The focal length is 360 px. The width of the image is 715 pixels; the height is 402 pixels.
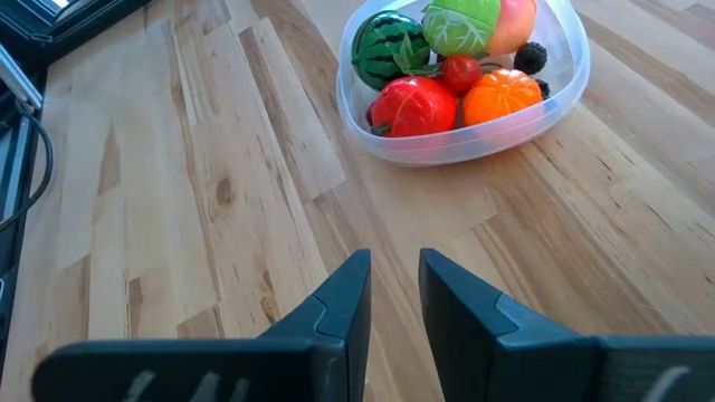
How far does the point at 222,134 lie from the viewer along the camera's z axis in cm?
38.0

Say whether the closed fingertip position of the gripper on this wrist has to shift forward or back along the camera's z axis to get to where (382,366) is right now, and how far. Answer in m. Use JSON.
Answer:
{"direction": "forward", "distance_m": 0.122}

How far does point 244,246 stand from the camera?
30.5cm

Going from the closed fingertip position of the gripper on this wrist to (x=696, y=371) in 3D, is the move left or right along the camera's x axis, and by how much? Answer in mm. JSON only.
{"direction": "right", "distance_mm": 22}

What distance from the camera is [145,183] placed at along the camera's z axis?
38.8 centimetres

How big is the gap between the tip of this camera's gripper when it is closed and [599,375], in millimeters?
74

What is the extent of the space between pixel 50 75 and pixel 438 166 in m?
0.68

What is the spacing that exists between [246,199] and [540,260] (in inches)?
9.55

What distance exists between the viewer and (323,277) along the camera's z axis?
0.888 feet

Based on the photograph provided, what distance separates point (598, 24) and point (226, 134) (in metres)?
0.35

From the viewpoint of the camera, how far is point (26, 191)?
46.4 centimetres

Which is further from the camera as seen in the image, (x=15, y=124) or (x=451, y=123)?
(x=15, y=124)

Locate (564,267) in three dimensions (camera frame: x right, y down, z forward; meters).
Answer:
(0.125, 0.040, 0.223)

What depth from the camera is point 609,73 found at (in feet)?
0.89

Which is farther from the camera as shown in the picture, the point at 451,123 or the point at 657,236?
the point at 451,123

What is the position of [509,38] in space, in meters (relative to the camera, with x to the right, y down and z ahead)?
(0.111, -0.125, 0.272)

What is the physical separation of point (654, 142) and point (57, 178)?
61.7cm

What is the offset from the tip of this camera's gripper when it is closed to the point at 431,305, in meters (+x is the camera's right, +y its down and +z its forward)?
(0.007, 0.007, -0.019)

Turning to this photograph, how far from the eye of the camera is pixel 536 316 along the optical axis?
66 mm

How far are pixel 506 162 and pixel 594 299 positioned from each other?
0.11 meters

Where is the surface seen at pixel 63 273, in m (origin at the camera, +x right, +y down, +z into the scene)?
(-0.307, 0.071, 0.367)

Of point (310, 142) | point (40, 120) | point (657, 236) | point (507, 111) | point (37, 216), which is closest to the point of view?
point (657, 236)

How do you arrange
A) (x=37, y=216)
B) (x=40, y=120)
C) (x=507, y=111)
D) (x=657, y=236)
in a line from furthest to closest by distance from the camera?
1. (x=40, y=120)
2. (x=37, y=216)
3. (x=507, y=111)
4. (x=657, y=236)

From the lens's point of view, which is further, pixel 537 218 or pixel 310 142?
pixel 310 142

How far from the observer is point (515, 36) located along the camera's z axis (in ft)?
0.90

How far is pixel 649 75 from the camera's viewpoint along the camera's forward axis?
26.1cm

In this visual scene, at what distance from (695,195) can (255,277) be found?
304 mm
